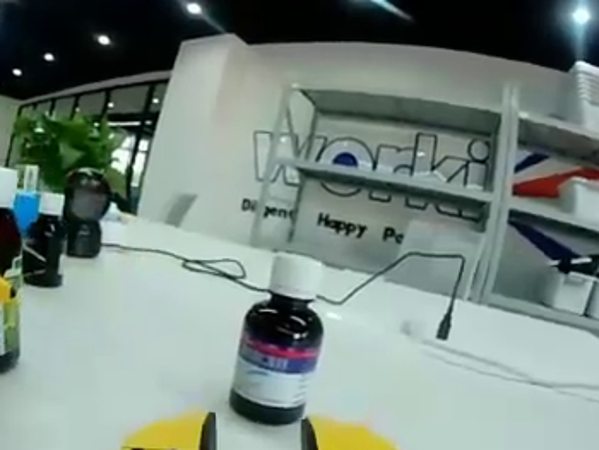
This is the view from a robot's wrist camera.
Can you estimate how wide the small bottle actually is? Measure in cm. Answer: 4.6
